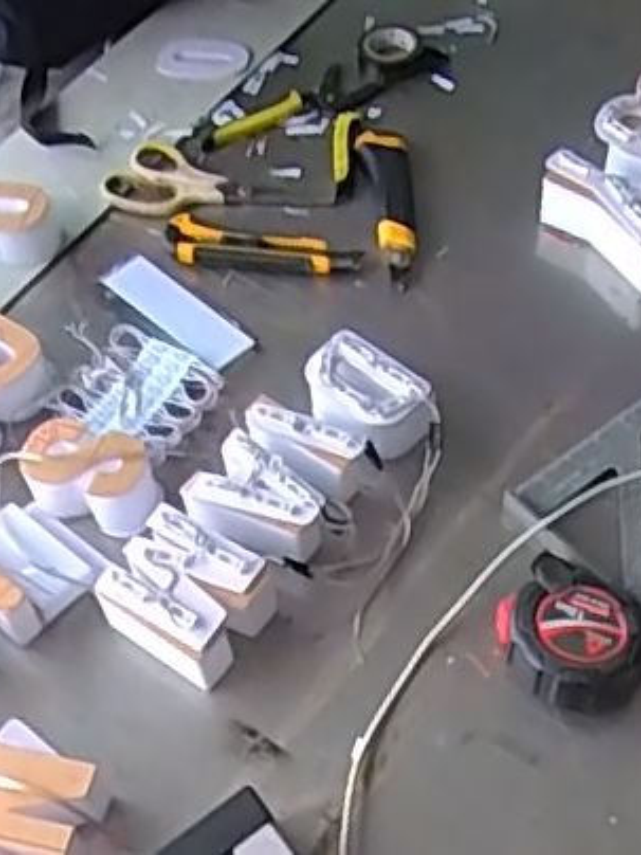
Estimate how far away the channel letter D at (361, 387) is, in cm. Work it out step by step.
Opposite edges: (309, 356), (427, 434)
Physical size across the line of sight: about 9.6 cm
Apparent size = sqrt((427 - 309)^2 + (434 - 356)^2) = 141 px
Focal length: about 1190 px
Distance from the camera = focal length * physical size / apparent size = 1190 * 9.6 / 141 = 81.0 cm
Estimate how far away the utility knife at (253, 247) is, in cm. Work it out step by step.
Opposite edges: (166, 235), (359, 271)
Physical size across the line of sight: about 15.4 cm
Apparent size = sqrt((359 - 166)^2 + (271 - 235)^2) = 196 px
Distance from the camera = focal length * physical size / apparent size = 1190 * 15.4 / 196 = 93.5 cm
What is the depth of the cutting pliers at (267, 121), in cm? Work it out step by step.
Opposite edges: (182, 140), (350, 183)
Physical size across the line of sight: about 15.1 cm
Apparent size = sqrt((350 - 182)^2 + (183 - 140)^2) = 173 px
Distance from the camera = focal length * physical size / apparent size = 1190 * 15.1 / 173 = 103.9 cm
